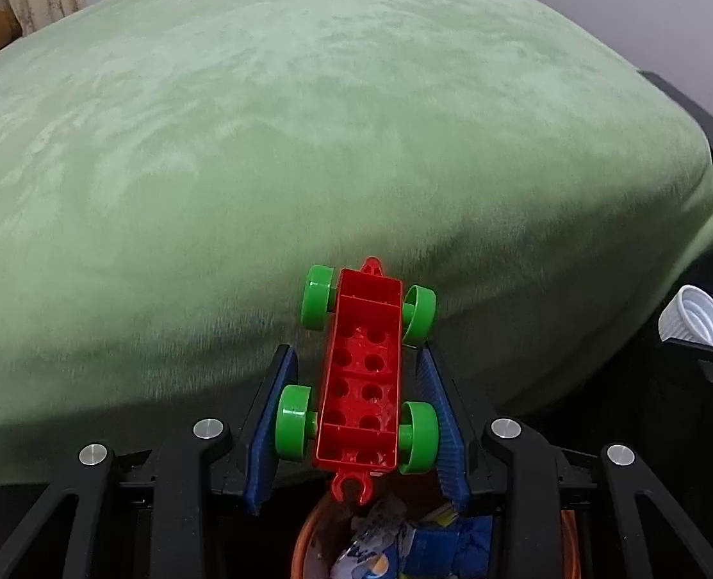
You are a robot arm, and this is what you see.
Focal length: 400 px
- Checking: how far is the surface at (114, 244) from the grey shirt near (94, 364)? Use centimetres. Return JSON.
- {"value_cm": null}
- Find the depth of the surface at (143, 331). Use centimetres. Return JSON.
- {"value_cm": 14.5}
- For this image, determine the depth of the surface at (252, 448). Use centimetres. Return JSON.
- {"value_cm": 7.7}
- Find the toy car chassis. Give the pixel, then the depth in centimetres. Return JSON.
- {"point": [363, 380], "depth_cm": 10.6}
